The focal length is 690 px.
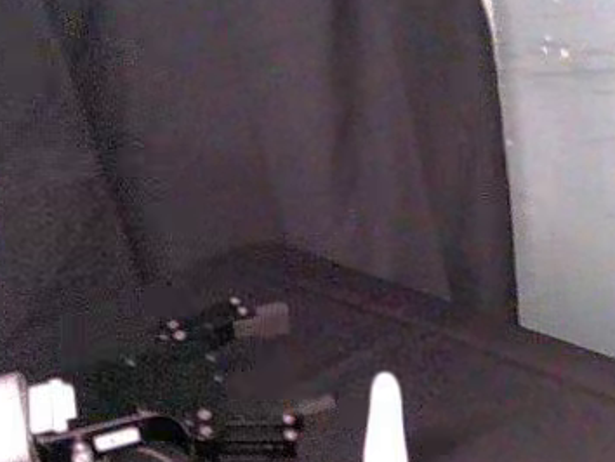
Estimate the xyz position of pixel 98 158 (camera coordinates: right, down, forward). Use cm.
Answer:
(-22.9, -7.9, 76.6)

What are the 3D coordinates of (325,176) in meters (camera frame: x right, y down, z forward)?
(0.024, -0.070, 0.886)

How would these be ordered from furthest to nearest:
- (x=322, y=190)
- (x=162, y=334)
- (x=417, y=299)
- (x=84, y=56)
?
1. (x=322, y=190)
2. (x=84, y=56)
3. (x=417, y=299)
4. (x=162, y=334)

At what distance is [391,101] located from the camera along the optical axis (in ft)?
2.848

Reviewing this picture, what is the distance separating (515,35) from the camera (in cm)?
83.7

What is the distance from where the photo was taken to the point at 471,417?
481 mm

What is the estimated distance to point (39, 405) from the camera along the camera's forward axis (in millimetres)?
348

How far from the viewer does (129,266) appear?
2.684ft

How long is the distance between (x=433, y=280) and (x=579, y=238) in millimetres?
203

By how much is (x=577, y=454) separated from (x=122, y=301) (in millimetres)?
538

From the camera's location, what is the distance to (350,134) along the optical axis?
2.867 ft

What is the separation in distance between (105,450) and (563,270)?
702 mm

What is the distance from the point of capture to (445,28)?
0.828m

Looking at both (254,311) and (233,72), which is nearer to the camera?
(254,311)

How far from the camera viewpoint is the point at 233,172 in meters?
0.850

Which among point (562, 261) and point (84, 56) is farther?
point (562, 261)

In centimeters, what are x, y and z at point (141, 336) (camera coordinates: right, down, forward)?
(-17.0, 10.9, 70.8)

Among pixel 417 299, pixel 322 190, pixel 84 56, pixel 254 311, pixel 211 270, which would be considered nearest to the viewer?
pixel 254 311

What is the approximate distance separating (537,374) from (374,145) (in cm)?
44.1

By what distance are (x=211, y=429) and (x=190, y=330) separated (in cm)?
7.3

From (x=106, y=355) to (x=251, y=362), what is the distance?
16.4 centimetres

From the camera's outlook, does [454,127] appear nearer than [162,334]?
No

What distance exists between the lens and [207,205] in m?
0.850
